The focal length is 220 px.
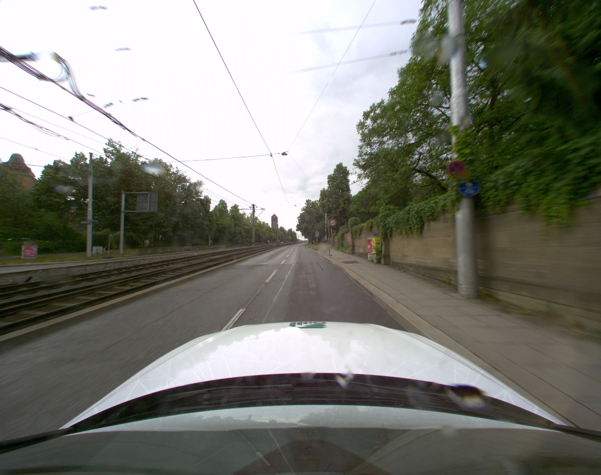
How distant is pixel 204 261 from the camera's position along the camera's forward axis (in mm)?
16094

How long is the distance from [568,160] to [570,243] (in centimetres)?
122

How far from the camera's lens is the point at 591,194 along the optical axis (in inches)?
123

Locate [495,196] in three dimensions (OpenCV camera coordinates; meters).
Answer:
(3.95, -0.81, 4.66)

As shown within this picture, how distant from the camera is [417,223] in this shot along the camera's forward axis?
8.05 m

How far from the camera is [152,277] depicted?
398 inches

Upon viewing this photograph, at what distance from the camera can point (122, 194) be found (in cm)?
2654

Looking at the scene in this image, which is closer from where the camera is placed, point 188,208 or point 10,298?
point 10,298

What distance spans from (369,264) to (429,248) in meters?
3.73

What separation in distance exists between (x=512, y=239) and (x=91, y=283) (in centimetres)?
1257

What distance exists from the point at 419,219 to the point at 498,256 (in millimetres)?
3334

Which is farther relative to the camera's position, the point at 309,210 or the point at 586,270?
the point at 309,210

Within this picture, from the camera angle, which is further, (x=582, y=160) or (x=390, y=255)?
(x=390, y=255)

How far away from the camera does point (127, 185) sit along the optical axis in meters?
28.9

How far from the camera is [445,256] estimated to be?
21.8 feet

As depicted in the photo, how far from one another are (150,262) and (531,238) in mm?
20181

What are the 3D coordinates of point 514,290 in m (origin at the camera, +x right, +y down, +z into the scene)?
(4.06, 1.03, 4.35)

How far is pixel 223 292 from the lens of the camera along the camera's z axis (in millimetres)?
6490

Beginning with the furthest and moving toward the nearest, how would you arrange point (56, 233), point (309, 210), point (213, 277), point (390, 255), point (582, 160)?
1. point (309, 210)
2. point (56, 233)
3. point (390, 255)
4. point (213, 277)
5. point (582, 160)

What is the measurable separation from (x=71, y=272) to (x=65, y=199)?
21.4m

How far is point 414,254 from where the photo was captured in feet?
28.4

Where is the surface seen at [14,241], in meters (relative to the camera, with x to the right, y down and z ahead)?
(-28.71, 0.48, 22.21)

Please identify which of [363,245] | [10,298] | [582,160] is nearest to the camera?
[582,160]
